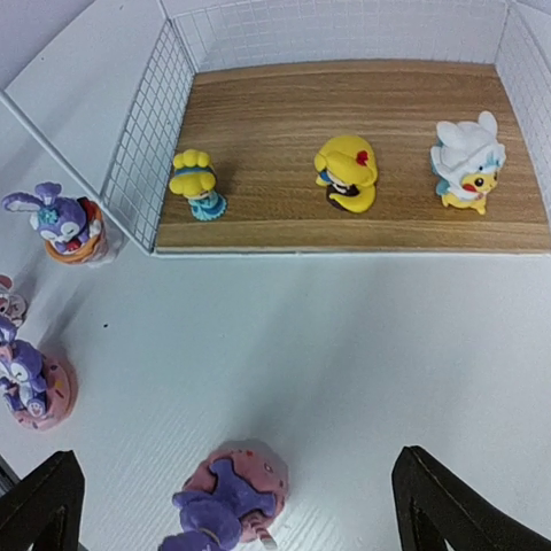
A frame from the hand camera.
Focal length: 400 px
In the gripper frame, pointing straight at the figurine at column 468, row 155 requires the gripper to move up.
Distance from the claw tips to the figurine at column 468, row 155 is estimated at 20.0 centimetres.
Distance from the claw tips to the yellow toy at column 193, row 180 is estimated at 18.8 centimetres.
